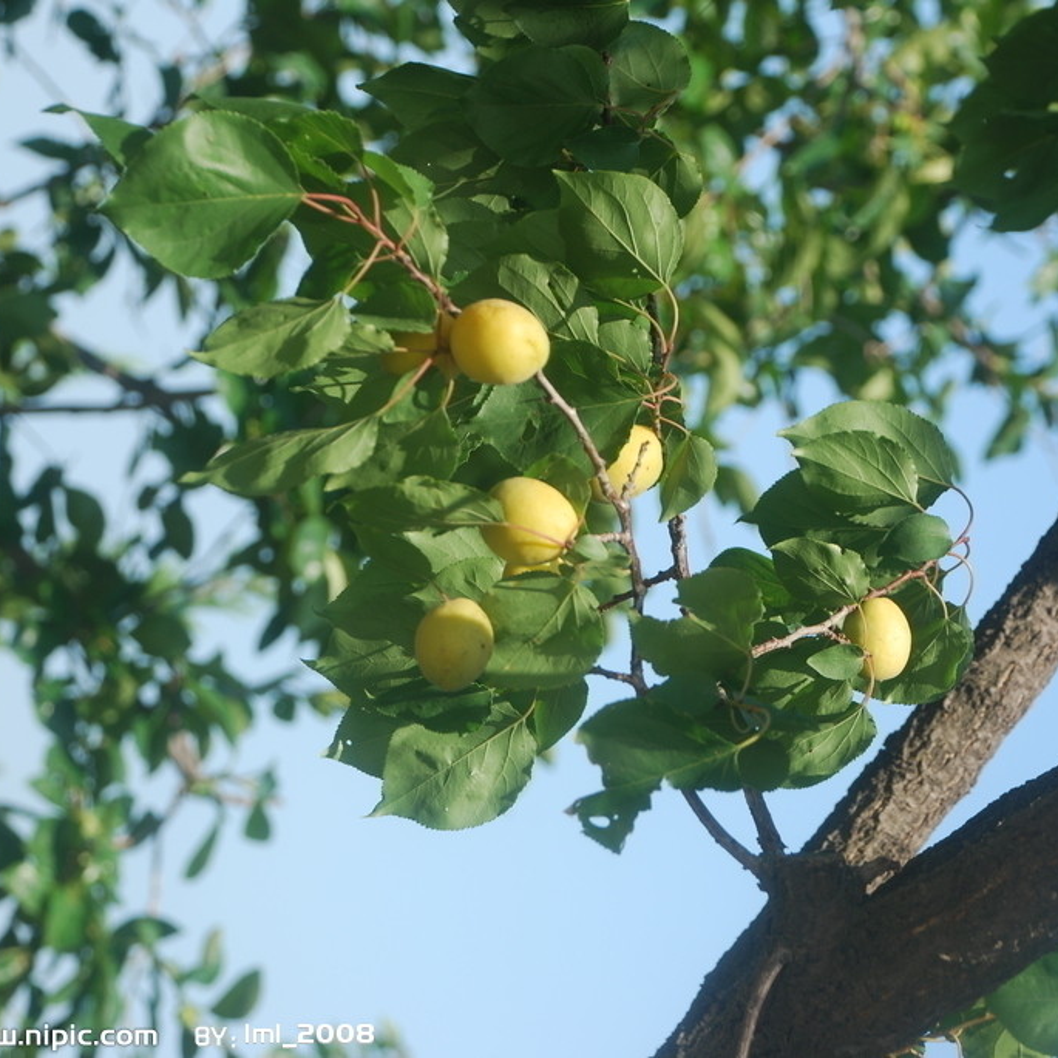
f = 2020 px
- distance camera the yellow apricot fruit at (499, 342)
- The camera is separated from the yellow apricot fruit at (499, 342) by 76.2 cm.
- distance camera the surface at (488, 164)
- The camera is separated from the surface at (488, 164) by 94.1 cm.
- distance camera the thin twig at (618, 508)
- The camera is separated from the thin twig at (618, 508) by 83.4 cm.
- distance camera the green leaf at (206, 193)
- The camera is separated from the green leaf at (206, 193) by 75.7 cm.
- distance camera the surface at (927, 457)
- The camera is separated from the surface at (927, 457) by 90.1 cm.
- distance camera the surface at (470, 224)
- The camera is separated from the surface at (470, 224) by 88.6 cm.
